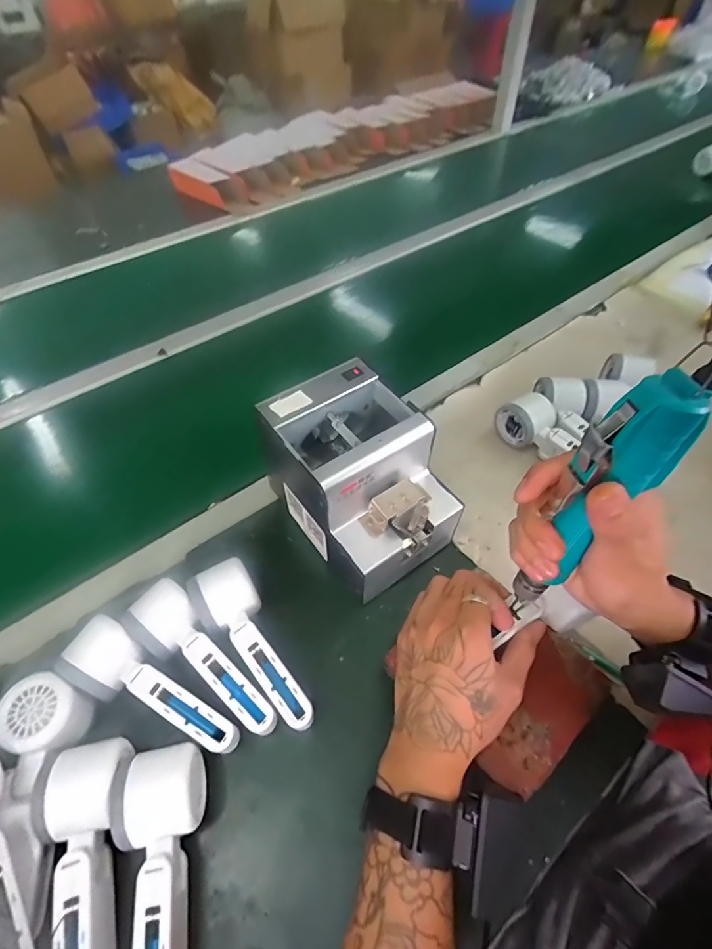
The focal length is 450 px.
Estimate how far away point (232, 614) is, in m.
0.38
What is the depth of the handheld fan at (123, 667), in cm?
38.0
